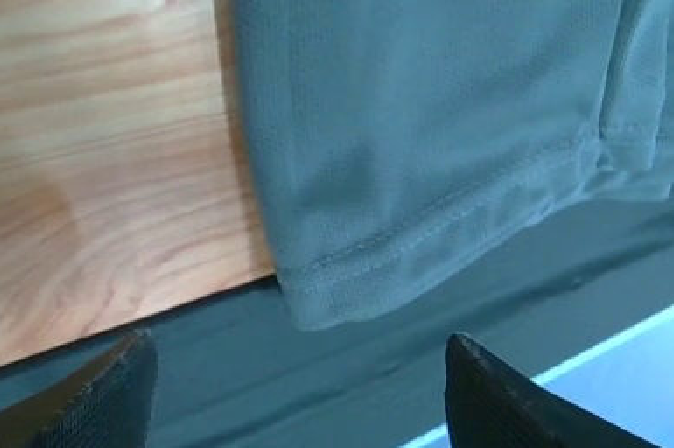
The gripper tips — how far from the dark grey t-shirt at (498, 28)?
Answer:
9.5 cm.
